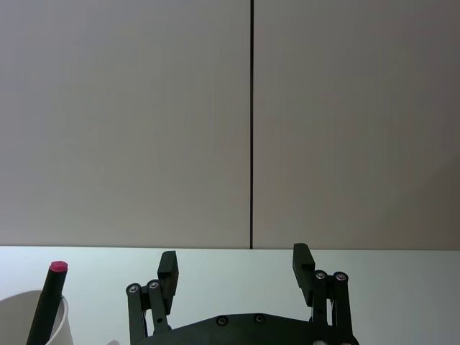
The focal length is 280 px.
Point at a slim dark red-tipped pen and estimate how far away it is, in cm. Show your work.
Pixel: (50, 297)
Edge pixels: (38, 301), (58, 306)
Size in the image = sqrt((58 - 38)^2 + (306 - 301)^2) = 21 px
Actual size: about 1.8 cm
Depth = focal length * actual size / size in the image = 280 * 1.8 / 21 = 24.0 cm
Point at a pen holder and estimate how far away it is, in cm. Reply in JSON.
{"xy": [18, 307], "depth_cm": 27.1}
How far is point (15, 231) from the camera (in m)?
0.503
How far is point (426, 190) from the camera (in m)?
0.426
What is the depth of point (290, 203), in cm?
45.0
